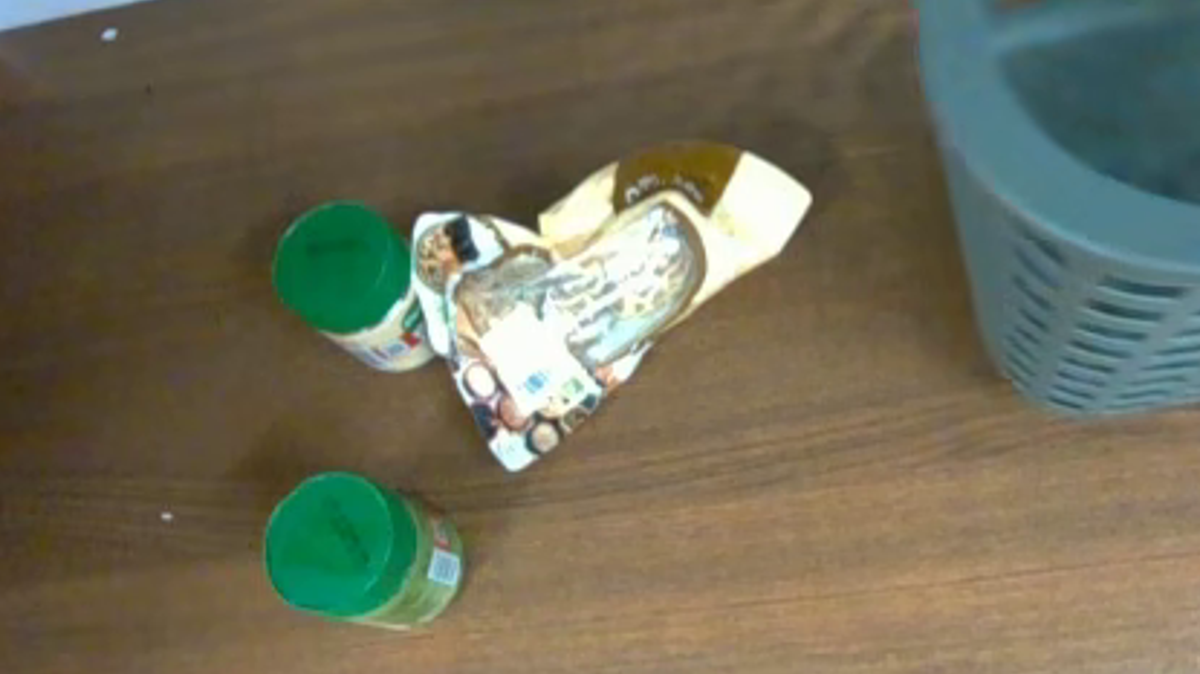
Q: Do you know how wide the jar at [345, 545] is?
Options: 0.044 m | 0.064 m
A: 0.064 m
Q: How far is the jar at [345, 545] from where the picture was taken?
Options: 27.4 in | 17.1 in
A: 17.1 in
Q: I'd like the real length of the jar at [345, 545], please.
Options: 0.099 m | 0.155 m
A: 0.099 m
